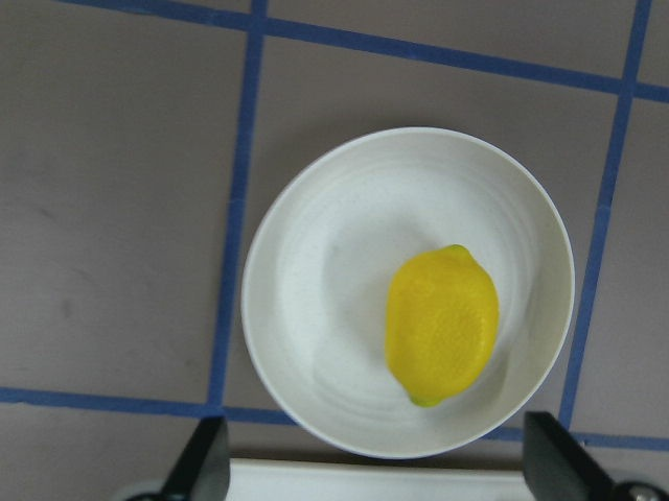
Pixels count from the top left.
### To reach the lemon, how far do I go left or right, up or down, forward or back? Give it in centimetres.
right 4.4; up 1.4; forward 9.8

